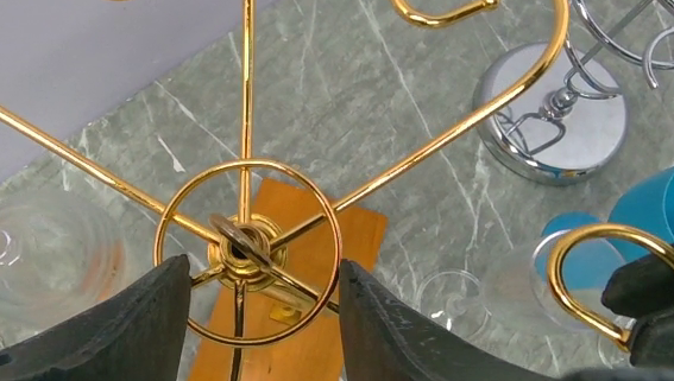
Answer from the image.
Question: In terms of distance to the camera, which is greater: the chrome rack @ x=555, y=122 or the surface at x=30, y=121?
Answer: The chrome rack @ x=555, y=122.

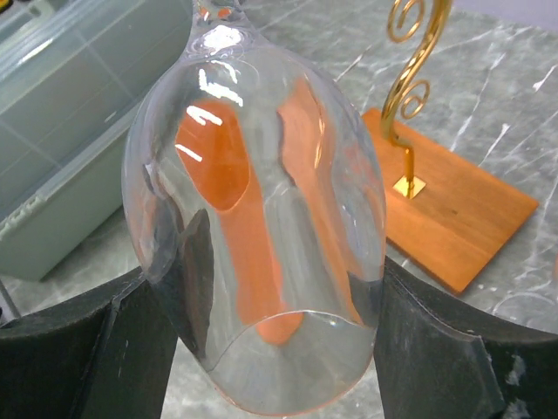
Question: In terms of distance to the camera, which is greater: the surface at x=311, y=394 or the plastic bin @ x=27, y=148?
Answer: The plastic bin @ x=27, y=148.

